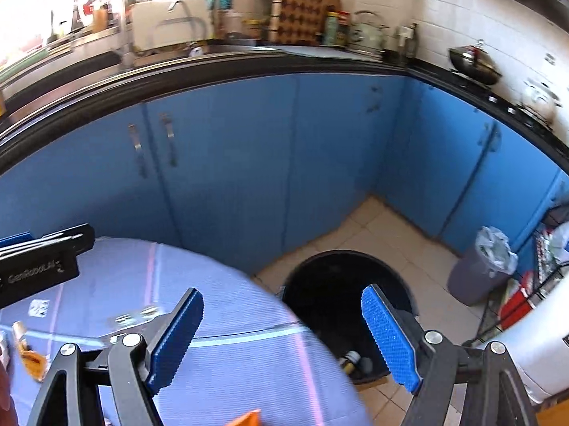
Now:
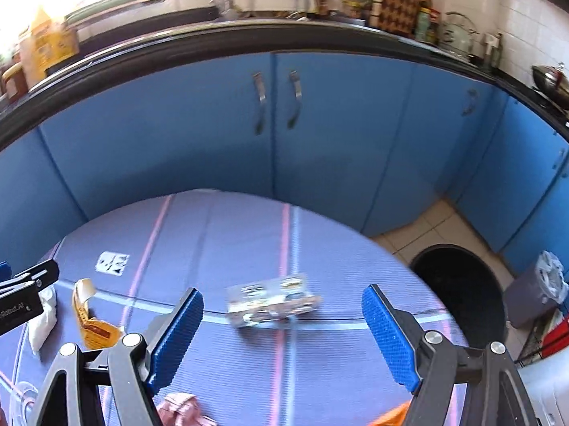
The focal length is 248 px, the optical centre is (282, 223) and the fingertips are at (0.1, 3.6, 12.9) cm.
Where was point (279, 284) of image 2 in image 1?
[141, 312]
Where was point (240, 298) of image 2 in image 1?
[115, 326]
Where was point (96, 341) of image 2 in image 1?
[32, 367]
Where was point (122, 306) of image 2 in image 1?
[46, 340]
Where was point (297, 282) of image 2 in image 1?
[154, 310]
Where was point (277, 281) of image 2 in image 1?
[140, 310]
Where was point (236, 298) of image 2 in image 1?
[111, 326]
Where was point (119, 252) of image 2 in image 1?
[43, 298]
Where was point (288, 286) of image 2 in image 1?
[147, 313]
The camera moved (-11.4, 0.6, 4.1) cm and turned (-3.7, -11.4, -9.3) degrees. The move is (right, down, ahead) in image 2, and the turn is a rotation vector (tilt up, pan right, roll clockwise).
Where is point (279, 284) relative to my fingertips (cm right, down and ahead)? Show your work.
Same point in image 1: (141, 312)
Lens distortion: too large to triangulate
Estimated depth: about 21.0 cm
Right of the camera = (x - centre x) * depth / focal length = (279 - 282) * 21.0 / 248 = -0.3 cm
Down from the camera = (y - centre y) * depth / focal length = (284 - 223) * 21.0 / 248 = 5.2 cm
Offset = (right, down, depth) - fingertips = (-0.3, 5.2, 21.0) - (0.1, 3.6, 12.9) = (-0.4, 1.6, 8.1) cm
Between the fingers? no
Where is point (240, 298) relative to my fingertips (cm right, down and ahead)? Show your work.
Same point in image 1: (115, 326)
Lens distortion: too large to triangulate
Estimated depth: about 20.0 cm
Right of the camera: about -3.6 cm
Down from the camera: about 6.4 cm
Offset = (right, down, depth) - fingertips = (-3.6, 6.4, 20.0) - (0.1, 3.6, 12.9) = (-3.7, 2.8, 7.1) cm
Between the fingers? no
